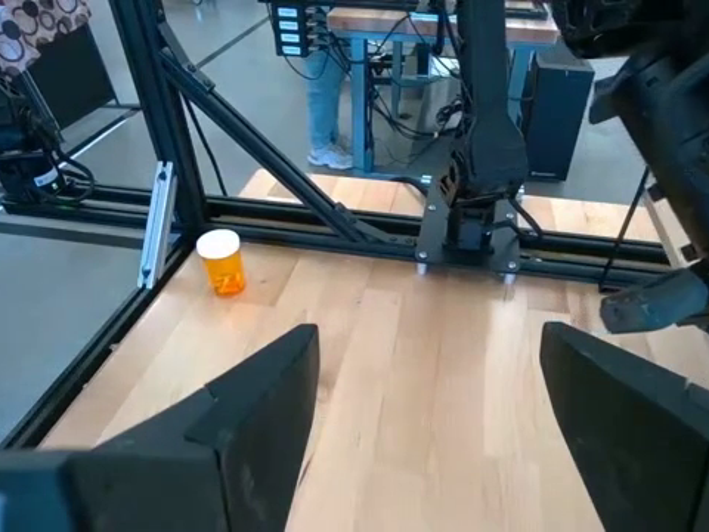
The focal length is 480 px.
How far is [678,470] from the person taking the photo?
0.063 metres

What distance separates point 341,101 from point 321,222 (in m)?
1.966

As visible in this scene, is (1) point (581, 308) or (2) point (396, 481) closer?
(2) point (396, 481)

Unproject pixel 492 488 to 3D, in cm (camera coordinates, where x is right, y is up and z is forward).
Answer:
(11.2, -17.9, 37.5)

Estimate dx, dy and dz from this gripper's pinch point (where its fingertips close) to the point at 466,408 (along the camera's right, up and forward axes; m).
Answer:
(0.084, -0.114, 0.325)

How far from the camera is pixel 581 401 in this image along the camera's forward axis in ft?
0.290

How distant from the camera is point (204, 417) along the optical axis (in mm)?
65

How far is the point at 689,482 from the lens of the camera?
0.061m

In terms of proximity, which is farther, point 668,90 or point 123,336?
point 123,336

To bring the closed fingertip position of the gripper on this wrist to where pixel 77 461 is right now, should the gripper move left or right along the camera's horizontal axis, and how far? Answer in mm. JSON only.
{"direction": "left", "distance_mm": 40}

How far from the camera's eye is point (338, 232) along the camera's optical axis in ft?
1.978

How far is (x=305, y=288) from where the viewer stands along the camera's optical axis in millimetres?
569

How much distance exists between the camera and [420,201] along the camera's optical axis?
710mm

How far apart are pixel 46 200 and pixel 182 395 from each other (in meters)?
0.408

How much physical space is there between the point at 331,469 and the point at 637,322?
0.875 feet

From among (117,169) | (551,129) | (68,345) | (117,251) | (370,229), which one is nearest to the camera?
(370,229)

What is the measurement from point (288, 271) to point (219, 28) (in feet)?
14.046

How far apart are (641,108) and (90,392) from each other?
50.8cm

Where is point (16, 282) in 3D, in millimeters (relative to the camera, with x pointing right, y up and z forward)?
(-1193, -59, 1777)

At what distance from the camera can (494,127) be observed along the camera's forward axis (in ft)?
1.563

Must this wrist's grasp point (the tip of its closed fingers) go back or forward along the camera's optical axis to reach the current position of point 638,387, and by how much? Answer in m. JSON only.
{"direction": "back", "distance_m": 0.037}

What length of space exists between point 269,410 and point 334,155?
7.954 ft

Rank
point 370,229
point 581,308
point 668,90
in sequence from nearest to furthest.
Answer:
point 668,90
point 581,308
point 370,229

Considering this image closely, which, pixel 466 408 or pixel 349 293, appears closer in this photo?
pixel 466 408

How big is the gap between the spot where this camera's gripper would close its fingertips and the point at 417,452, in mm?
329

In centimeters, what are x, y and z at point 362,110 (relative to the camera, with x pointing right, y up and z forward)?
(3.9, 68.9, 209.5)

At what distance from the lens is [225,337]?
0.514 metres
